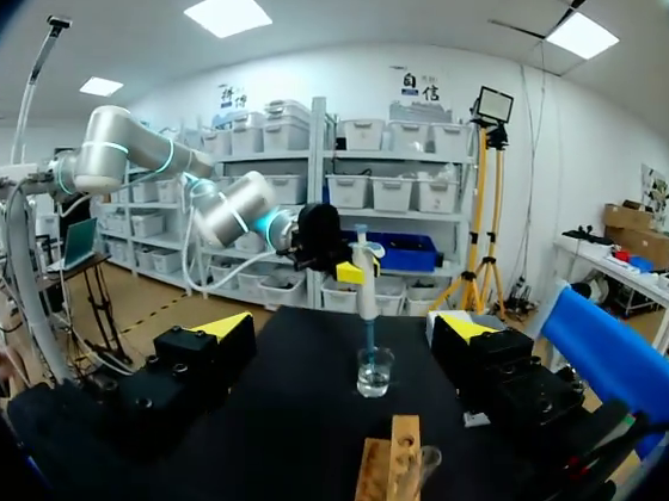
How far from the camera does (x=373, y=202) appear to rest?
71.56 inches

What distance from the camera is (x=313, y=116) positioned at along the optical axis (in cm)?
166.9

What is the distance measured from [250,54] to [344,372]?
9.911 feet

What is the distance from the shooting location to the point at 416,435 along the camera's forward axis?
24.0 centimetres

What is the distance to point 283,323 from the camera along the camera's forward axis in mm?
672

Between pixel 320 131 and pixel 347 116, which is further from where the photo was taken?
pixel 347 116

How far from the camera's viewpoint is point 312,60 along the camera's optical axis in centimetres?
202.7

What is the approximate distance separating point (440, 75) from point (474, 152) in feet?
3.38

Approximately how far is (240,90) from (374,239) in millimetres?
2193

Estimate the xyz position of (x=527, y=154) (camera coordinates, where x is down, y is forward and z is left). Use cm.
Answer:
(-89.6, 179.2, -188.4)

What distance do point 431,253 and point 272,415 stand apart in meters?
1.54

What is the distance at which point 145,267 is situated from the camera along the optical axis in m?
2.55

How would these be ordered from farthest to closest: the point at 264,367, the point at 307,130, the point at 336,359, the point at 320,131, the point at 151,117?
the point at 151,117 > the point at 307,130 > the point at 320,131 > the point at 336,359 > the point at 264,367

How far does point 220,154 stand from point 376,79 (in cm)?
161.3

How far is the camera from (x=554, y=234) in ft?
6.28

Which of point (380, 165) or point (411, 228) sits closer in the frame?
point (380, 165)

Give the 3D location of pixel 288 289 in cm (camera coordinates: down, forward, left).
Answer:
(32.8, 208.2, 38.6)

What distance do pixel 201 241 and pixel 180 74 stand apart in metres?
2.28

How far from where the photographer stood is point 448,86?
1825 mm

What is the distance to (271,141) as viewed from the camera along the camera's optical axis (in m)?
1.81

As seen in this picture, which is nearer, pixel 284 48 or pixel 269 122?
pixel 269 122

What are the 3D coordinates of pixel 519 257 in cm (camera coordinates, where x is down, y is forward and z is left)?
(11.0, 204.4, -184.7)

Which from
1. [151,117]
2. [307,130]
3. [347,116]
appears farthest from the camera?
[151,117]
